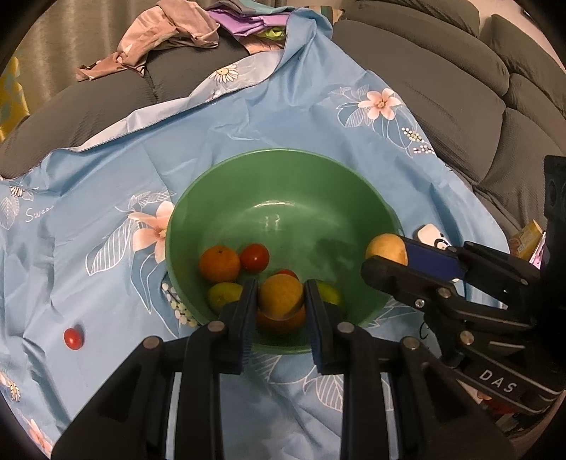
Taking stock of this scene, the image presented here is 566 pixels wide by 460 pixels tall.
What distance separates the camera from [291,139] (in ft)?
1.280

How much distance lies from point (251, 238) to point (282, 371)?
14.6 centimetres

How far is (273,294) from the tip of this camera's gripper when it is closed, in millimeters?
27

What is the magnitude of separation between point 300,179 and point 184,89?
1.271ft

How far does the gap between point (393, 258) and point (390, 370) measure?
0.062 m

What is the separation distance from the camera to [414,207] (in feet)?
1.056

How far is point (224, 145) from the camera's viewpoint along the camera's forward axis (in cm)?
34.2

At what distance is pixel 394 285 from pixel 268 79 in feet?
1.730

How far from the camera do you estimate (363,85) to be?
46.7 centimetres

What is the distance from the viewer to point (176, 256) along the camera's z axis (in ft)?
0.534

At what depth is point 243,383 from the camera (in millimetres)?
138

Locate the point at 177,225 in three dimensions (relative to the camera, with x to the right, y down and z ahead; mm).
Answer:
(-94, -5, 175)

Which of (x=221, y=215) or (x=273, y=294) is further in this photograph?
(x=221, y=215)

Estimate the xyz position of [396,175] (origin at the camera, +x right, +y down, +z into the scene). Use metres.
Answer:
(0.217, -0.107, 0.367)

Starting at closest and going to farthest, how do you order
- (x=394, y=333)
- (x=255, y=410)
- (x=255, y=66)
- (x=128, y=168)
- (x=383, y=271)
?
(x=383, y=271), (x=255, y=410), (x=394, y=333), (x=128, y=168), (x=255, y=66)

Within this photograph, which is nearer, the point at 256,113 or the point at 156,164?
the point at 156,164

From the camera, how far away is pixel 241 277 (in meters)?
0.219

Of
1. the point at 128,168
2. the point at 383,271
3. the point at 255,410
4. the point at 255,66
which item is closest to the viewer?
the point at 383,271

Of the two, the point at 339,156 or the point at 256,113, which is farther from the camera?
the point at 256,113

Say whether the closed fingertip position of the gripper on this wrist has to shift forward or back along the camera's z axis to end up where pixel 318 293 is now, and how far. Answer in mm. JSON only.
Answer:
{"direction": "back", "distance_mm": 29}

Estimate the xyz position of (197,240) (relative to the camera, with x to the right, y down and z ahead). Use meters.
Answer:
(-0.087, 0.009, 0.205)

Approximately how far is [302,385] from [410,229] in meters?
0.258

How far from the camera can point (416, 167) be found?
35.5 cm

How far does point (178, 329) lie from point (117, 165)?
1.152 feet

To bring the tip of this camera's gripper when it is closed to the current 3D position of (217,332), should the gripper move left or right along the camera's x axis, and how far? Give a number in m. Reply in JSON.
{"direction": "left", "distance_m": 0.024}

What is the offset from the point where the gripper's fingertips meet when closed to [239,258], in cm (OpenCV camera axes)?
(-4.4, -0.7, 8.4)

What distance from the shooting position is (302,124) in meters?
0.439
